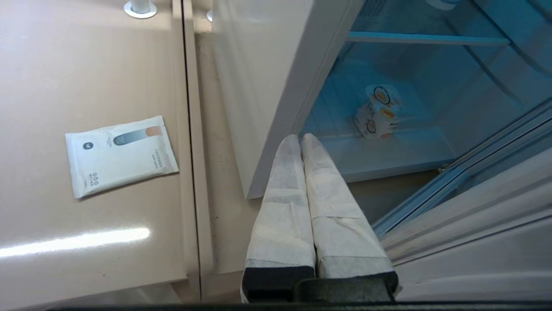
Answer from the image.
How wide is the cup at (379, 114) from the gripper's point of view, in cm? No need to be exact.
I'd say 7 cm.
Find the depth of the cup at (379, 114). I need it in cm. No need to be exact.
It's 39 cm away.
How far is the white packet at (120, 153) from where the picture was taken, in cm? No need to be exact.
I'd say 39 cm.
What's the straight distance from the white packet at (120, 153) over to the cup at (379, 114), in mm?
Straight line: 362 mm.
